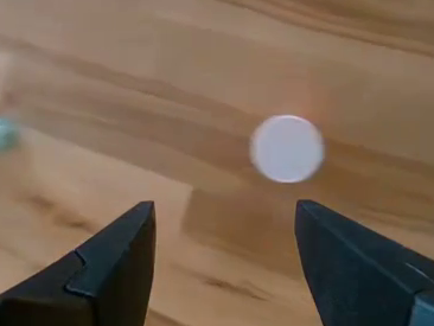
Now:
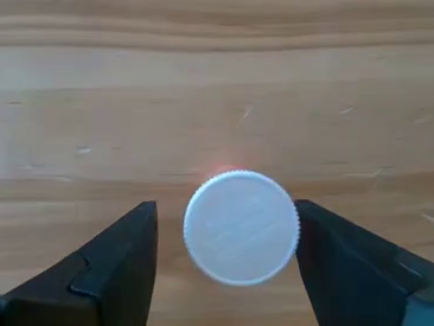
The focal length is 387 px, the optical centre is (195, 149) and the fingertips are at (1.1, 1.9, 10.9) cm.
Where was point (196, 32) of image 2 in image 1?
[311, 13]
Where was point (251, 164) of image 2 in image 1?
[314, 118]
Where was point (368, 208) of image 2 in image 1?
[389, 178]
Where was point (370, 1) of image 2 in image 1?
out of view
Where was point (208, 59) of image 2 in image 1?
[313, 36]
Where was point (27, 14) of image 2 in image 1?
out of view
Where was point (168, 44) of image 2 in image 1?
[289, 17]
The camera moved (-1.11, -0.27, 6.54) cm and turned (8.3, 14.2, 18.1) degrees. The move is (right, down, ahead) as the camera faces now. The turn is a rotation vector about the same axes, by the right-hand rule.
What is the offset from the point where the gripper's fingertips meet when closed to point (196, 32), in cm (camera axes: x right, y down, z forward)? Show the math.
Match in image 1: (311, 13)
Lens distortion: small
Without the rotation = (311, 13) rotated by (-8.3, -14.2, -18.1) degrees = (175, 63)
Parallax in y = 63 - 32 = 31 px
Pixels from centre = 63 - 149 = -86 px
Depth = (focal length * move down - pixels from centre * move ahead) / parallax = (387 * (-0.27) - (-86) * 6.54) / 31 = (-104.49 - (-562.44)) / 31 = 457.95 / 31 = 14.8 cm
Right of the camera = (x - centre x) * depth / focal length = (196 - 195) * 14.8 / 387 = 0.0 cm
Down from the camera = (y - centre y) * depth / focal length = (32 - 149) * 14.8 / 387 = -4.5 cm
Offset = (right, down, depth) - fingertips = (0.0, -4.5, 14.8) - (1.1, 1.9, 10.9) = (-1.1, -6.4, 3.9) cm
Is that point where the fingertips would close? no
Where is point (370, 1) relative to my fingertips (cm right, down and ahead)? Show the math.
Match in image 1: out of view, so can't triangulate
Estimated depth ~ 14.9 cm
Right of the camera = (x - centre x) * depth / focal length = (370 - 195) * 14.9 / 387 = 6.7 cm
Down from the camera = (y - centre y) * depth / focal length = (1 - 149) * 14.9 / 387 = -5.7 cm
Offset = (right, down, depth) - fingertips = (6.7, -5.7, 14.9) - (1.1, 1.9, 10.9) = (5.6, -7.6, 4.0) cm
Is that point where the fingertips would close? no
